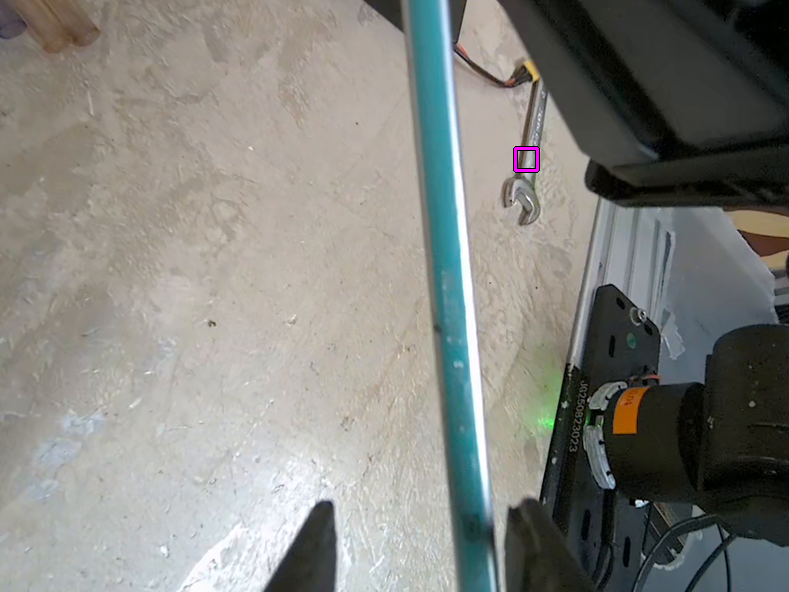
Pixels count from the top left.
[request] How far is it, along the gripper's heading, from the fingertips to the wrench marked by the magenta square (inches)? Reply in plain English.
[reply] It's 11 in.
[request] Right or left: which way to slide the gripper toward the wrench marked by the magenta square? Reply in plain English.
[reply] From what I can see, right.
